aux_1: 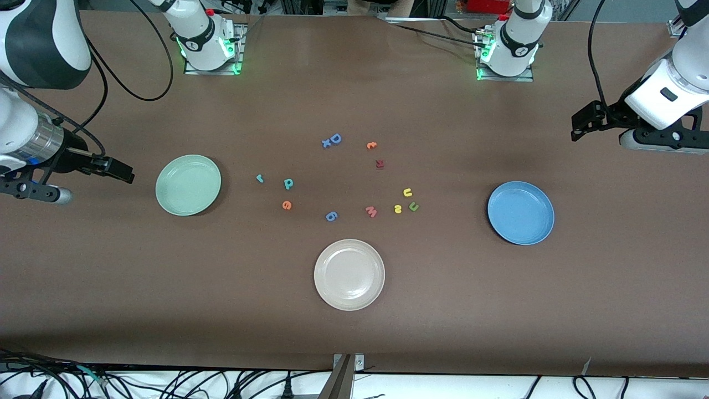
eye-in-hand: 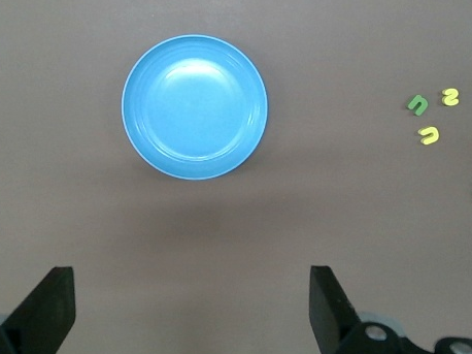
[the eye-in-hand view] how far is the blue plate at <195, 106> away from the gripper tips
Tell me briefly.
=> The straight-line distance between the gripper tips and the blue plate at <195, 106> is 15.9 inches.
